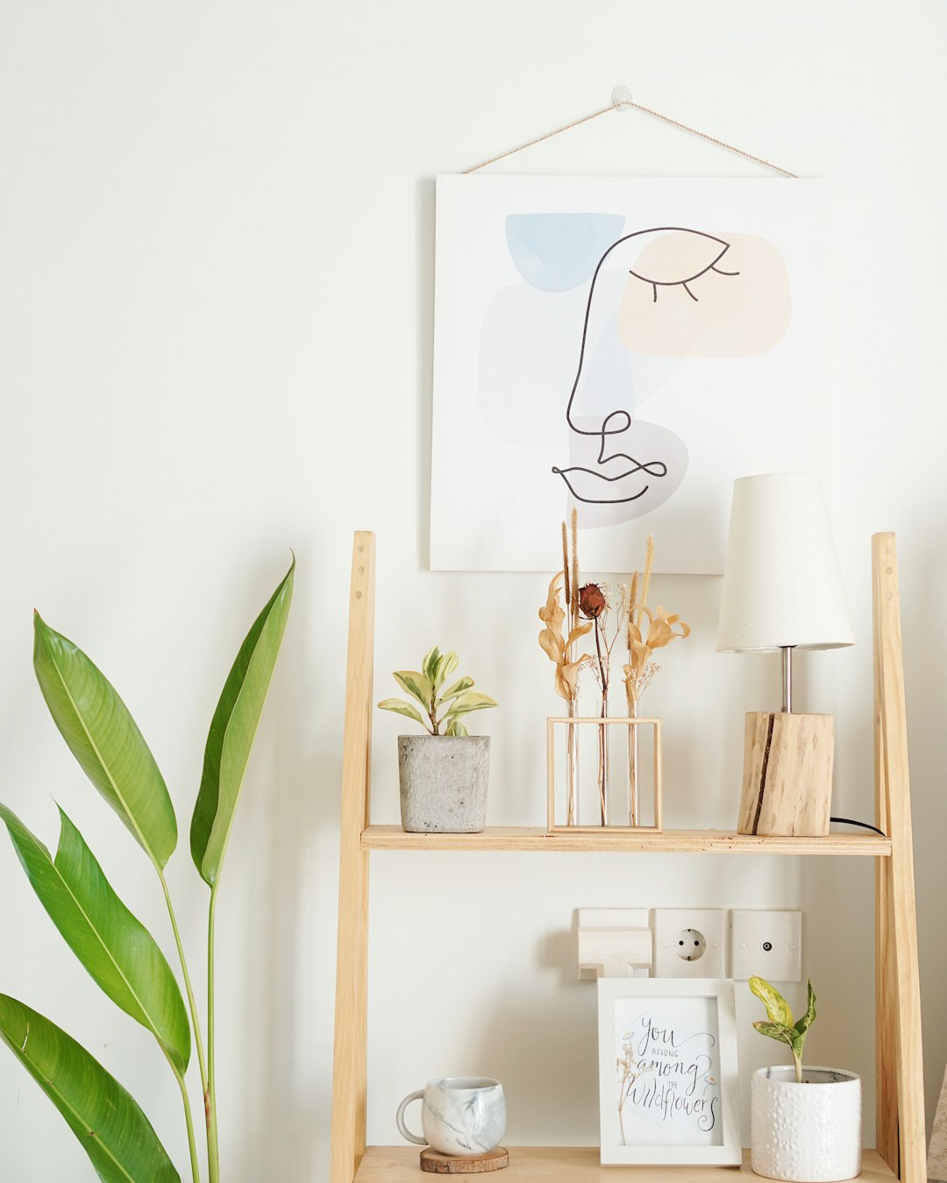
As the crow flies, the dried flower arrangement @ (605, 635) to the marble ceramic mug @ (459, 1115) is 0.54 metres.
The real-world length of the poster hanging string comes to approximately 0.38 metres.
The table lamp is at a depth of 1.80 metres.
The span of the marble ceramic mug from edge to edge is 0.11 metres.
At full length, the dried flower arrangement measures close to 0.34 metres.
